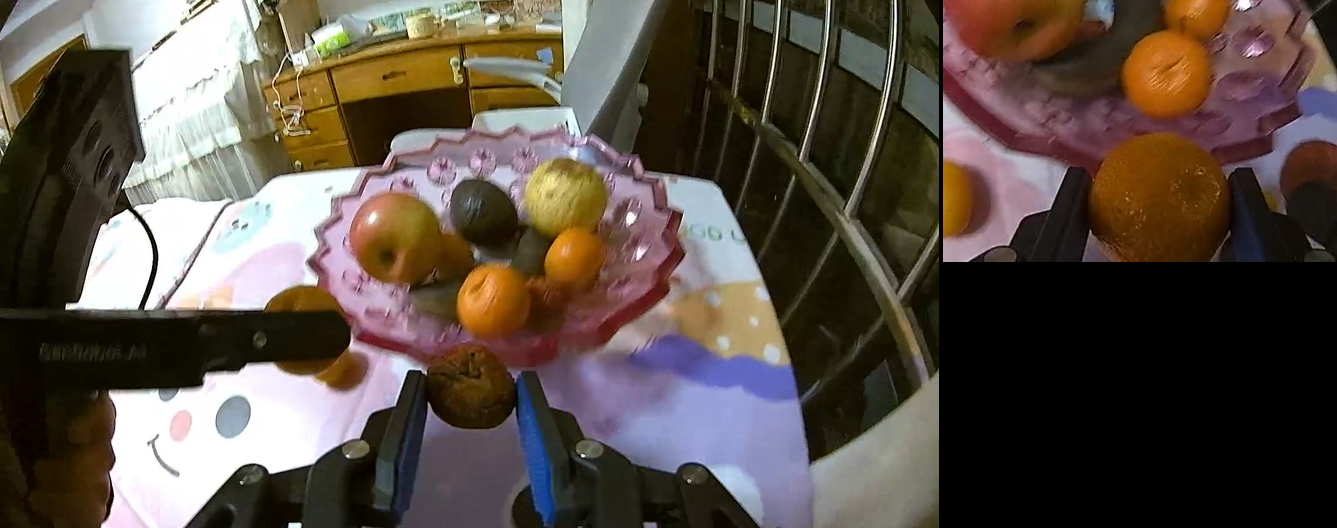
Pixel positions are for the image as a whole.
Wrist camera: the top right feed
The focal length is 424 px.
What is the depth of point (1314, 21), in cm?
54.9
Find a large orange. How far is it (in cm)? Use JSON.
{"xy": [1157, 204], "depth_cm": 9.8}
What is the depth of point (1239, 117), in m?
0.222
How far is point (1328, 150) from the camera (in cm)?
15.0
